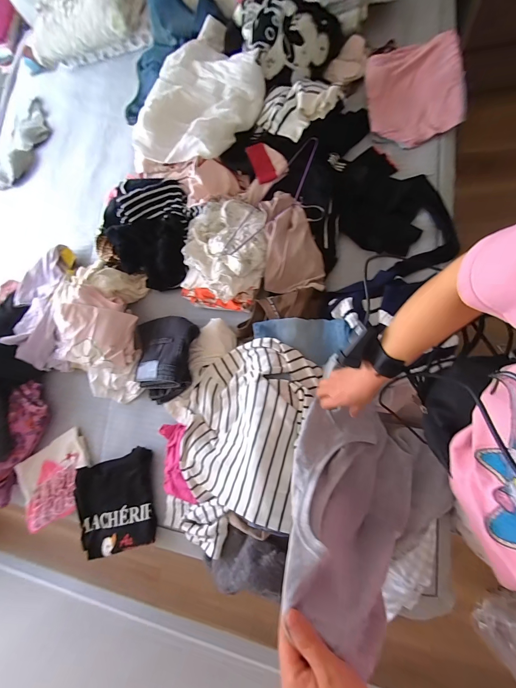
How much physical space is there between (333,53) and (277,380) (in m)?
0.930

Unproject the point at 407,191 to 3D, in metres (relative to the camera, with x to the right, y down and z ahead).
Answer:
(0.381, -0.387, 0.719)

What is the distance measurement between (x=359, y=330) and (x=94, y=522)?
815 mm

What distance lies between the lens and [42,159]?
1.133m

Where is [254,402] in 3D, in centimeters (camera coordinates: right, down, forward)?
(-0.8, 12.7, 61.1)

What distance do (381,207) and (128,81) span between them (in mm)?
1064

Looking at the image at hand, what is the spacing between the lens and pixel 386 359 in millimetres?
424

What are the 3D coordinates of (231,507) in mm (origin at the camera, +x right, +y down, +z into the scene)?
(-56, 348, 606)

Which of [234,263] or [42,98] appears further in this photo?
[42,98]

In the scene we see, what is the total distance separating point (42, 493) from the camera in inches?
32.01

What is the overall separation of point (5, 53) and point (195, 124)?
1.553m

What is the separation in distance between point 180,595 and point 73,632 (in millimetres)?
475

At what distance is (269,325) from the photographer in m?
0.677

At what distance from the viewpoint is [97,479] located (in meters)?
0.771

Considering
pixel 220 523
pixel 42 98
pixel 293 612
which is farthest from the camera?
pixel 42 98

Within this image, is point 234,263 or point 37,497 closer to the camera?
point 234,263

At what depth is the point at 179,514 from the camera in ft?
2.294

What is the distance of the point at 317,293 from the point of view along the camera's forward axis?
0.685 metres

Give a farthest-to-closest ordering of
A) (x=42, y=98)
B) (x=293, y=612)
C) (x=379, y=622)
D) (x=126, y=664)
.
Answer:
1. (x=42, y=98)
2. (x=126, y=664)
3. (x=379, y=622)
4. (x=293, y=612)

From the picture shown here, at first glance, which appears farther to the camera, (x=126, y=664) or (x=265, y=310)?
(x=126, y=664)

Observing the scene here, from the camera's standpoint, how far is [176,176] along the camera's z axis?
0.837m

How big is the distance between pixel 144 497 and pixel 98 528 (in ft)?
0.471

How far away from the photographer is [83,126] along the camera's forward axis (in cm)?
110.6
